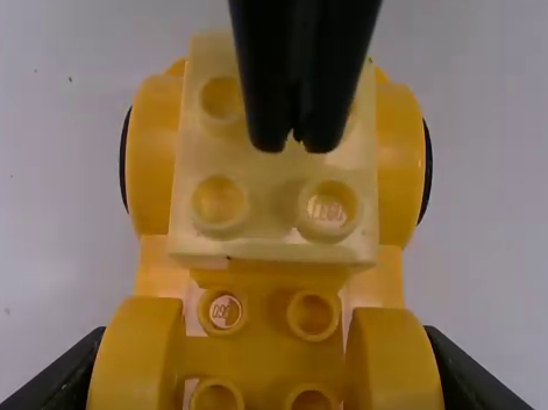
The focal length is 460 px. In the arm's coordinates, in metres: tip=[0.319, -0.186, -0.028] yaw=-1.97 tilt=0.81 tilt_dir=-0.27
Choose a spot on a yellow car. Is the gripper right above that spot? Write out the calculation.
Yellow car: pixel (263, 361)
Going straight down, the gripper lands at: (263, 354)
Gap right in the image ≈ 0.004 m
Gap up in the image ≈ -0.002 m
Image right, in the arm's axes = (cos(yaw), sin(yaw)) = (cos(-1.97), sin(-1.97)) = (-0.389, -0.921)
Image up, in the arm's axes = (-sin(yaw), cos(yaw)) = (0.921, -0.389)
Move = gap right · image right + gap up · image up = 0.004 · (-0.389, -0.921) + (-0.002) · (0.921, -0.389) = (-0.003, -0.003) m
New position = tip + move = (0.319, -0.186) + (-0.003, -0.003) = (0.316, -0.189) m
Length of the move = √((-0.003)² + (-0.003)²) = 0.004 m
Lined up (within 0.02 m)? 0.004 < 0.02, so yes
